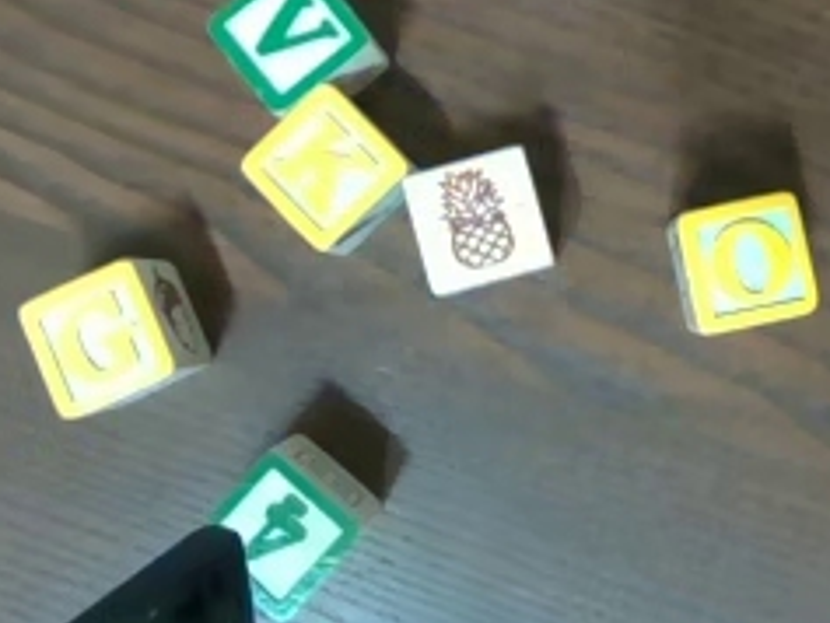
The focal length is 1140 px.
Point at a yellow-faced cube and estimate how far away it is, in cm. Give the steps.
Pixel: (113, 327)
Edge pixels: (88, 273), (139, 396)
Apparent span = √((139 - 88)² + (396 - 273)²) = 133 px
True span ≈ 3.2 cm
Distance = focal length × true span / apparent span = 1140 × 3.2 / 133 = 27.4 cm
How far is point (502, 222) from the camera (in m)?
0.274
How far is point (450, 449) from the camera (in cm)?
29.9
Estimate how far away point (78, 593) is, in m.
0.295
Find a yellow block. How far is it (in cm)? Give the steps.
Pixel: (323, 169)
Edge pixels: (280, 122), (369, 211)
Apparent span = √((369 - 280)² + (211 - 122)²) = 126 px
True span ≈ 3.1 cm
Distance = focal length × true span / apparent span = 1140 × 3.1 / 126 = 28.0 cm
